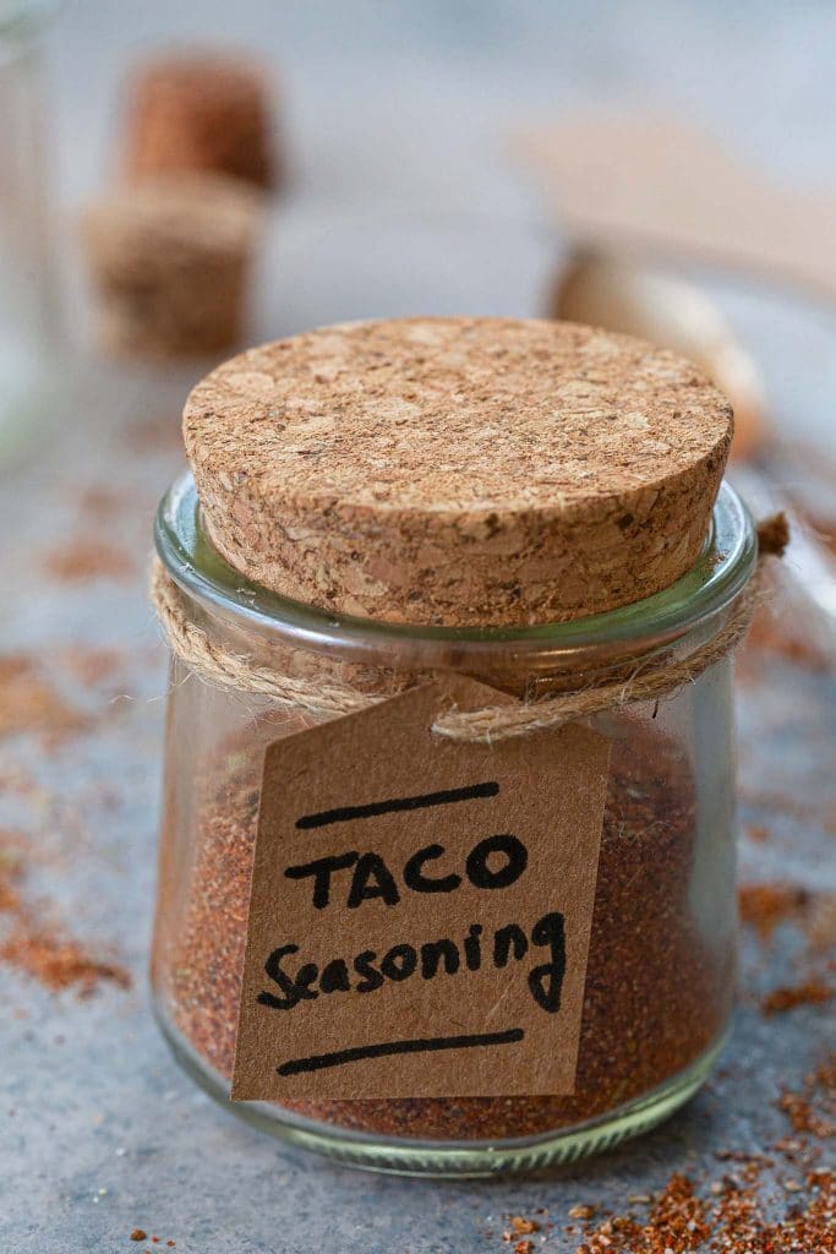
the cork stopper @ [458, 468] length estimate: 2.3 inches
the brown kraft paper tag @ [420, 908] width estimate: 1.6 inches
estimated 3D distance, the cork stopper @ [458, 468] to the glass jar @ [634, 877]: 2.1 inches
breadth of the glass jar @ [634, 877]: 2.8 inches
